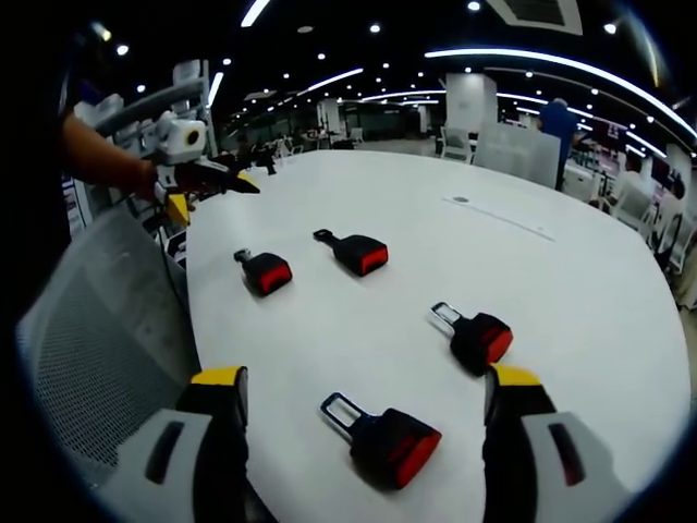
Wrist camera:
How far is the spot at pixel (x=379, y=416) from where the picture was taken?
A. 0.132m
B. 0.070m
A
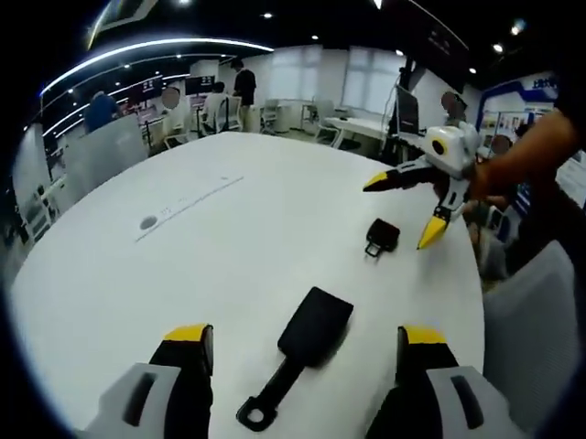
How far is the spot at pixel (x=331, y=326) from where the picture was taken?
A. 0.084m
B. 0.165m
B
